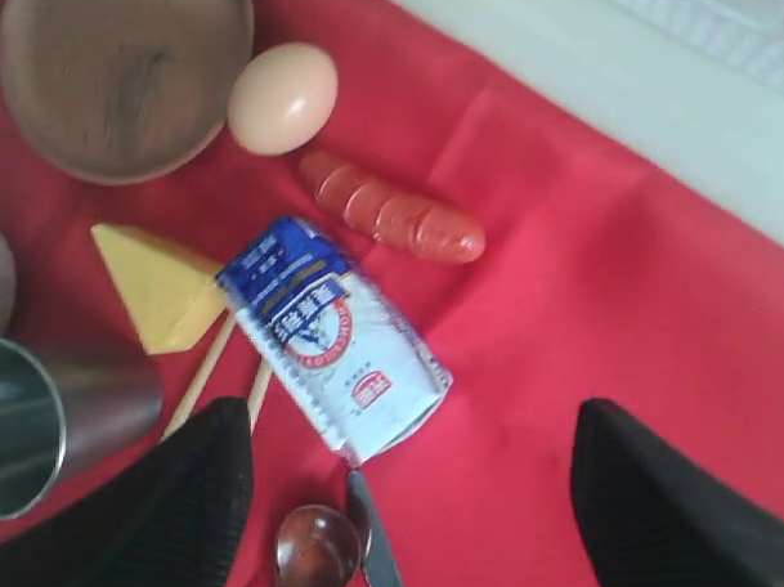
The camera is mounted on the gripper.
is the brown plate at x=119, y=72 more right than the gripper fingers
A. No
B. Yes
A
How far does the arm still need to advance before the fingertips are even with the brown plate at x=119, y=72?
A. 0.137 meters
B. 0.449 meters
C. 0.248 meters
C
